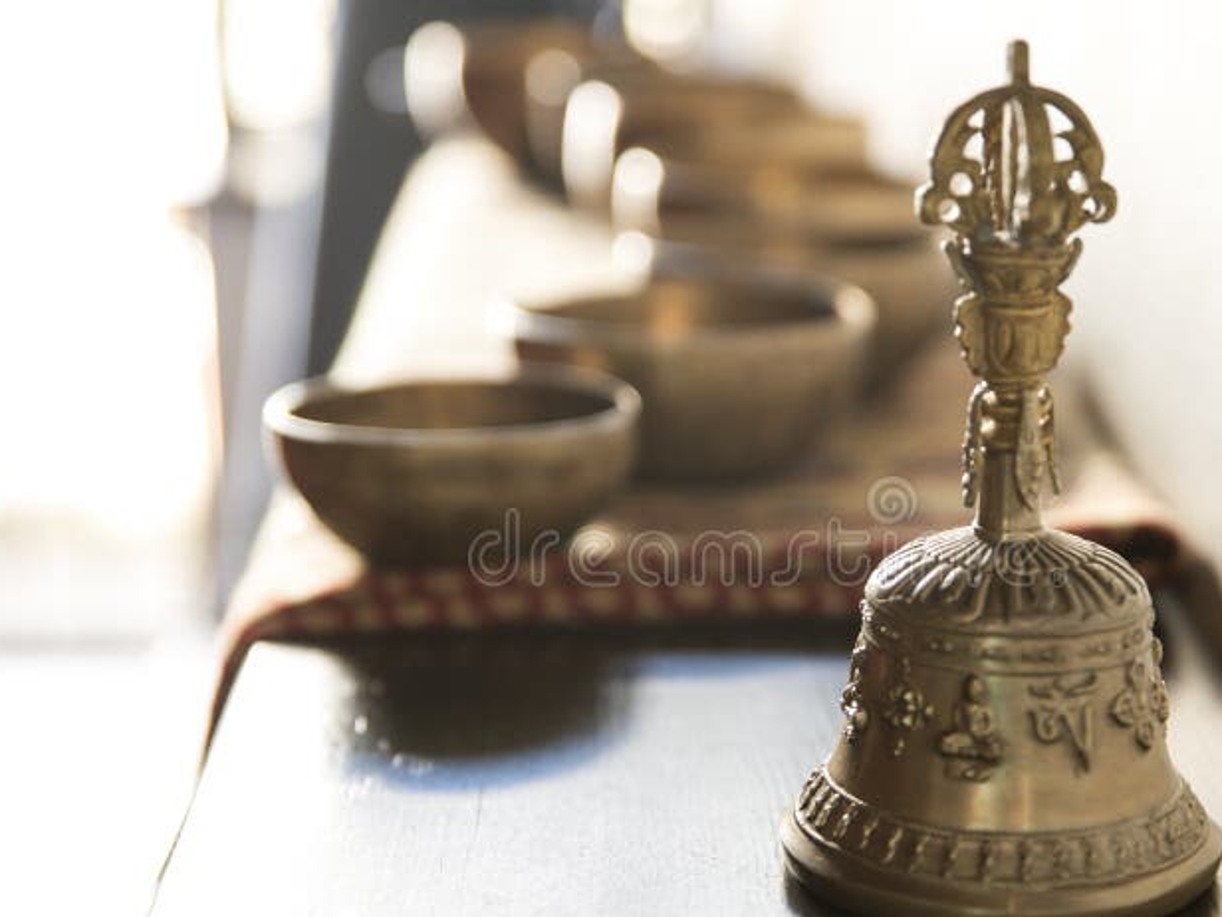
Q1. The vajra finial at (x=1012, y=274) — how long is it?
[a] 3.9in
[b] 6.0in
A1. [a] 3.9in

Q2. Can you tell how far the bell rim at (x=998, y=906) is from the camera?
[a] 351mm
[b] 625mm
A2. [b] 625mm

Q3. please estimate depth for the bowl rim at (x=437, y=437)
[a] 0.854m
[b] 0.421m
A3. [a] 0.854m

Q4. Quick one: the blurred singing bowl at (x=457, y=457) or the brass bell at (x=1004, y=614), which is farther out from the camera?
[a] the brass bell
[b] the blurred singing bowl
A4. [b] the blurred singing bowl

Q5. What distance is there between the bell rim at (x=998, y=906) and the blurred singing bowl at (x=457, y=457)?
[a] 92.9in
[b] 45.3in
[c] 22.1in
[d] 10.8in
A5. [d] 10.8in

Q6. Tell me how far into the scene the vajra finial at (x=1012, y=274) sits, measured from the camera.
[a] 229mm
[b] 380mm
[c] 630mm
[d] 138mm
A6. [c] 630mm

